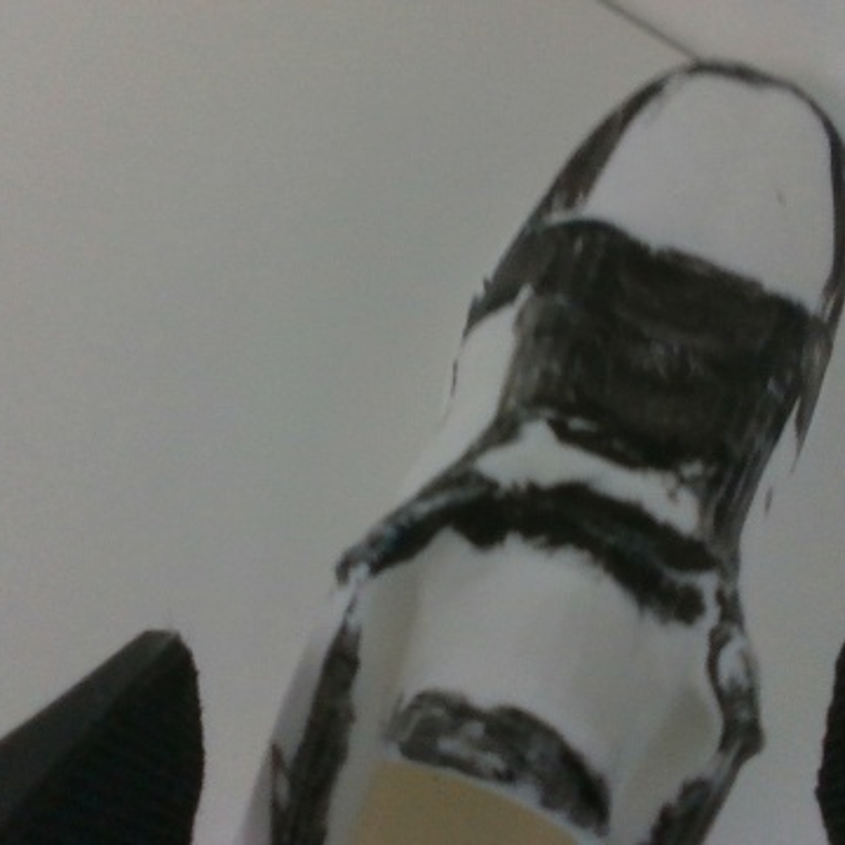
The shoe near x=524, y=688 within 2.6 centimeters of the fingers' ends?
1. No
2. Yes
2
